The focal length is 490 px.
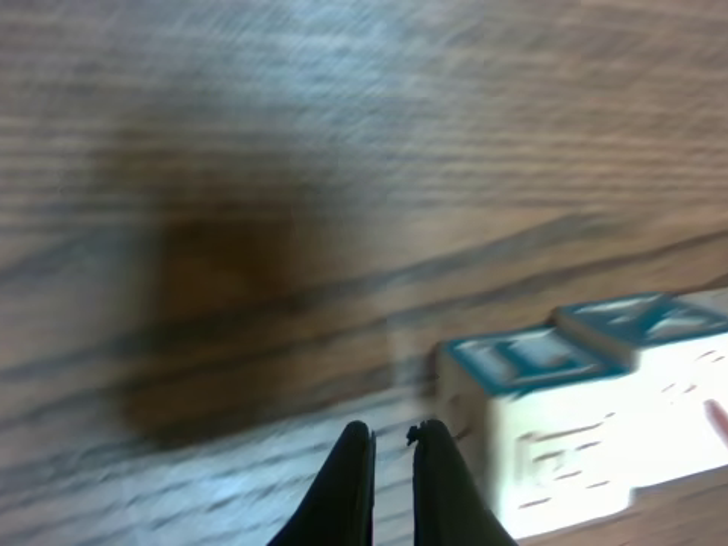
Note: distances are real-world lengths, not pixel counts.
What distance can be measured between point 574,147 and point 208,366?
9.2 centimetres

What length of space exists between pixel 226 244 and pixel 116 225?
2.0 cm

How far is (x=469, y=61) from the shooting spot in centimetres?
10.0

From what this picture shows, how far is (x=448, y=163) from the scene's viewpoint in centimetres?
10.3

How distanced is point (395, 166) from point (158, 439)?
74 millimetres

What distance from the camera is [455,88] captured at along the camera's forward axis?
101 mm

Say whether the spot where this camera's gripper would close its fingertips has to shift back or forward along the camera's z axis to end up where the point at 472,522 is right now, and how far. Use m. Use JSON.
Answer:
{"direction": "back", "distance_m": 0.036}

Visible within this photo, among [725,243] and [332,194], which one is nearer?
[332,194]

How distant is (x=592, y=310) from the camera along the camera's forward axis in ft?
0.368

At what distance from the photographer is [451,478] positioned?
0.070m

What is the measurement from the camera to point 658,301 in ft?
0.375

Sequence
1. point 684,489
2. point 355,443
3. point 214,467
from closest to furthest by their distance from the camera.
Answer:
point 355,443, point 214,467, point 684,489

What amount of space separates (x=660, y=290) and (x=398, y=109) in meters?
0.081

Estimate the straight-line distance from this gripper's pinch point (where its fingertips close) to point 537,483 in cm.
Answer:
2.9

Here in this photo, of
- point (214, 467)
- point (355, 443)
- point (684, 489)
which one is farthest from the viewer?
point (684, 489)

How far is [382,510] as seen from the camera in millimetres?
117

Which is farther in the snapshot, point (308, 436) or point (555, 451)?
point (308, 436)

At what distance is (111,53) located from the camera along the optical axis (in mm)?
87

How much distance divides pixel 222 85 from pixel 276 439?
0.238ft

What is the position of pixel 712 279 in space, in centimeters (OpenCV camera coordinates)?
(9.2, 0.2, 12.4)

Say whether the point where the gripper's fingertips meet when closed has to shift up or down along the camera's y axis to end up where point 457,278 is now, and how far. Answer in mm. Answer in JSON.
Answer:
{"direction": "up", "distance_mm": 33}

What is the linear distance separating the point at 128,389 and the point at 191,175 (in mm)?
44

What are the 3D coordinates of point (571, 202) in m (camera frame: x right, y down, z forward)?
(0.048, -0.016, 0.111)

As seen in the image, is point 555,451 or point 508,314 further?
point 508,314

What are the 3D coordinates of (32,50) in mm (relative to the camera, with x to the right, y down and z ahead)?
(-56, -37, 85)

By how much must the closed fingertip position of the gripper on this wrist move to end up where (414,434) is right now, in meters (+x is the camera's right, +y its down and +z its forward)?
(0.008, 0.004, 0.019)

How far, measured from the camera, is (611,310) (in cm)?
11.1
